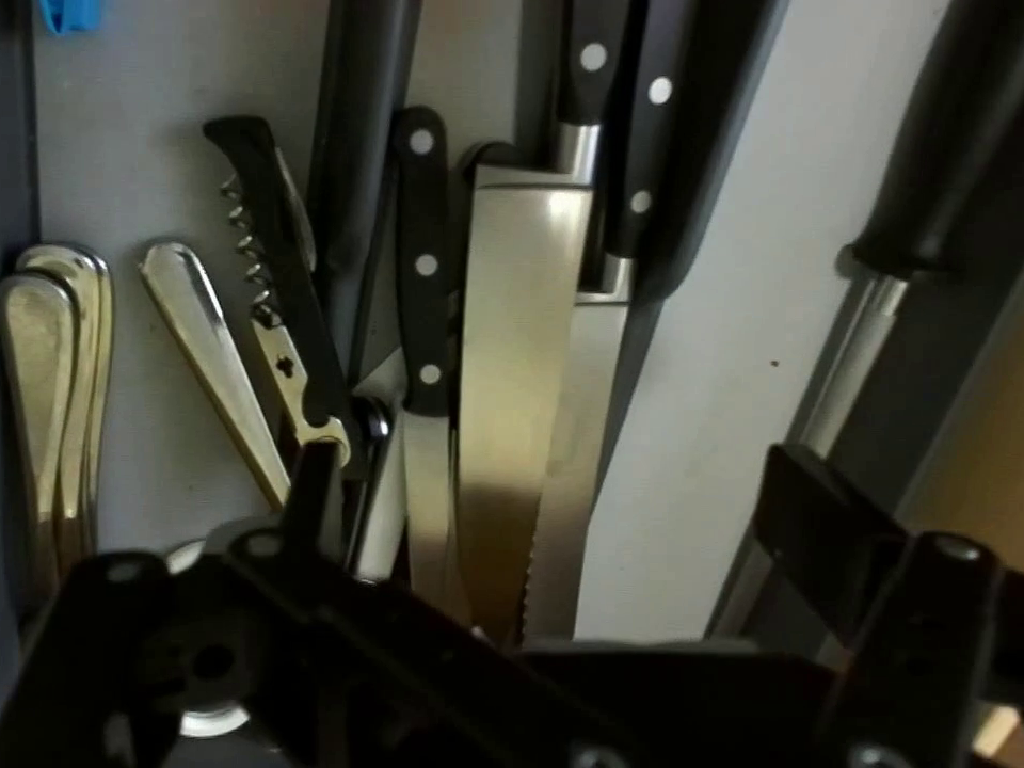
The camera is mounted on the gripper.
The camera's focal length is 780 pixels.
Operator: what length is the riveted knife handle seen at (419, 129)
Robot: 10.3 centimetres
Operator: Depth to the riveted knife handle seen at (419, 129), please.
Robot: 24.2 centimetres
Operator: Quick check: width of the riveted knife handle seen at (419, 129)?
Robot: 1.7 centimetres
